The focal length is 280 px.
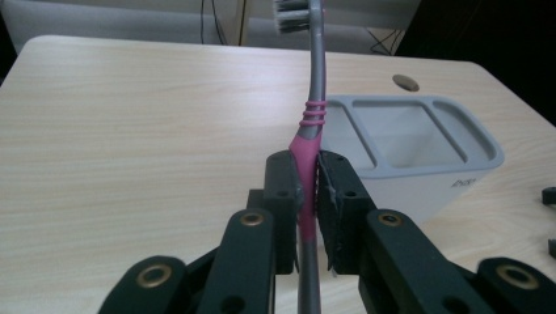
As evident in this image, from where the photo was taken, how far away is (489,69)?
1.150m

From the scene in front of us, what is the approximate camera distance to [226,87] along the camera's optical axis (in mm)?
373

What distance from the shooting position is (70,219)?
0.225 meters

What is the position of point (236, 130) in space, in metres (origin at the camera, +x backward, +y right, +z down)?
(-0.327, -0.046, -0.030)

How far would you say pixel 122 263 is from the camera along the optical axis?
21.2cm

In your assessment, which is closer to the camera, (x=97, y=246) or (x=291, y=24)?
(x=291, y=24)

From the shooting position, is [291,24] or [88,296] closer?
[291,24]

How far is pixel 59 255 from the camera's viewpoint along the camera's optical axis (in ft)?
0.679

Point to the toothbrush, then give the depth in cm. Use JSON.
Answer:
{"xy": [307, 151], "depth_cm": 11.0}

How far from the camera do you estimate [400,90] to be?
0.463 metres

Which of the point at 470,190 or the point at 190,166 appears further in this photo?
the point at 470,190

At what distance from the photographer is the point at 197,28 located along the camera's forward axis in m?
1.422

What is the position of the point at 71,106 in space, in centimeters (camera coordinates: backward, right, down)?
(-29.8, -21.7, -5.3)

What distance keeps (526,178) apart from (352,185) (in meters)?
0.443

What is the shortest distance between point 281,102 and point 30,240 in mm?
285

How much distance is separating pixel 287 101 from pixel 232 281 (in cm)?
34.5

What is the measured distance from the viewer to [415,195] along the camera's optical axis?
0.210 m

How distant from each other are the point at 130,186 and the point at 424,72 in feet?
1.717
